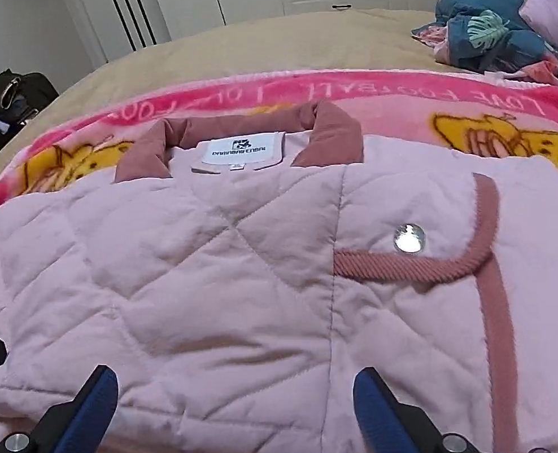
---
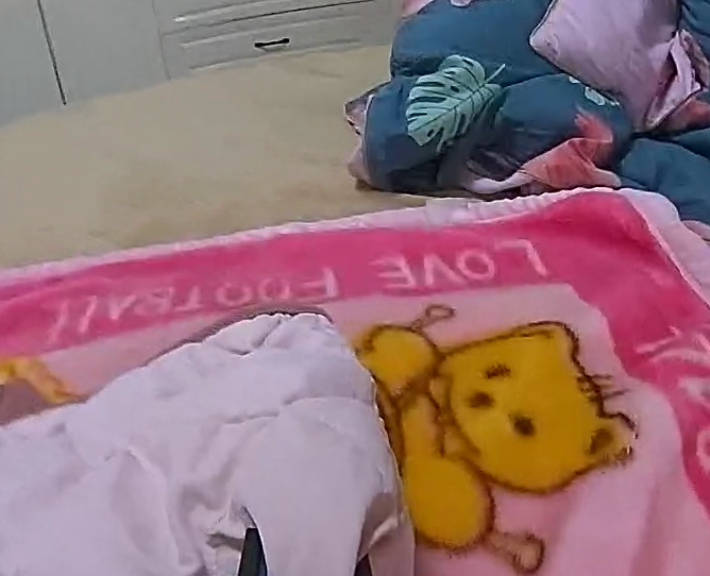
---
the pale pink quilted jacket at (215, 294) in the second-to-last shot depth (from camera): 14.4 centimetres
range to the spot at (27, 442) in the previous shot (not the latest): 5.2 centimetres
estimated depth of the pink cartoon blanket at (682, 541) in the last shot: 25.4 centimetres
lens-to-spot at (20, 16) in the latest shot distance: 203.7 centimetres
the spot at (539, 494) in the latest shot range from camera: 29.0 centimetres
